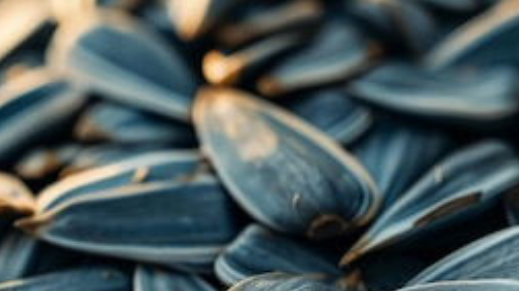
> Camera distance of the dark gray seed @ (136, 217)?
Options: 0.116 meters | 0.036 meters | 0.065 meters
0.116 meters
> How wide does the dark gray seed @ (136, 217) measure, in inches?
0.2 inches
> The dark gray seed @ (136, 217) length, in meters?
0.014 meters
